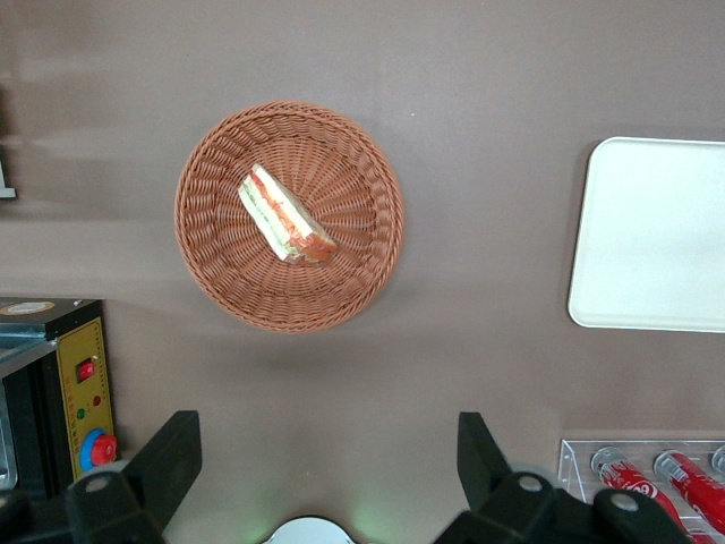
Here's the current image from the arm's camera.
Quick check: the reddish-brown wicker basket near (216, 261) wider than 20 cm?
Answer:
yes
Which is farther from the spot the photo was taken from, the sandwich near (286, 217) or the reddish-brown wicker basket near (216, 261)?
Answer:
My answer is the reddish-brown wicker basket.
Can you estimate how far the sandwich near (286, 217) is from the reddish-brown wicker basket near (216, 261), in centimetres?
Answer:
About 15.5 cm, straight-line.
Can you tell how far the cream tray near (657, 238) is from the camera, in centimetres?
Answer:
Looks like 61.6 cm.
